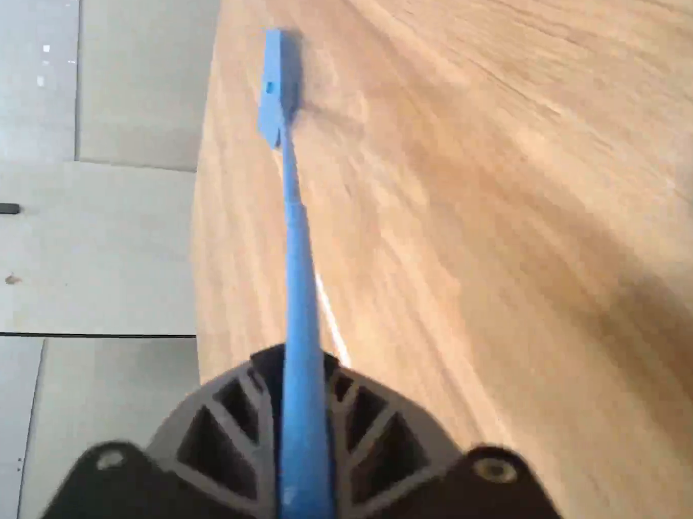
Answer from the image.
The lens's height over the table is 12.5 cm.
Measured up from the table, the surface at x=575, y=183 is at 0.0 cm.
